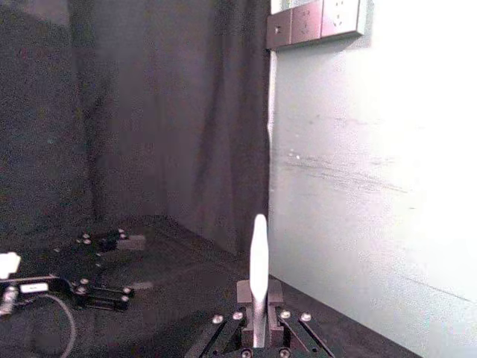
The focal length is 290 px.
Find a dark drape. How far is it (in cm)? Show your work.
Position in the image: (173, 71)
Edge pixels: (86, 126), (265, 126)
Size in pixels = 265 - 86 = 179 px
Physical size ≈ 47.2 cm
Distance = focal length · physical size / size in pixels = 290 · 47.2 / 179 = 76.5 cm
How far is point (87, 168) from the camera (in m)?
0.72
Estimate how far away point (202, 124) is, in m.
0.83
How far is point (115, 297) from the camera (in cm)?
29.4
